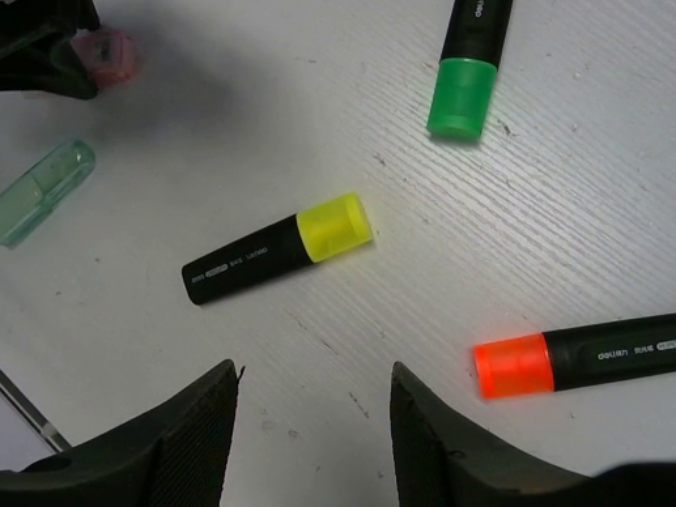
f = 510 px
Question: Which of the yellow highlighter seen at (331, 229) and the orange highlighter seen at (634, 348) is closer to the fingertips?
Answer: yellow highlighter

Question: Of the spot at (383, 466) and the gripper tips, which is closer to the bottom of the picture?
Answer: the spot at (383, 466)

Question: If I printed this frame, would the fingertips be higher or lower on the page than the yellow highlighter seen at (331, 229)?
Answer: lower

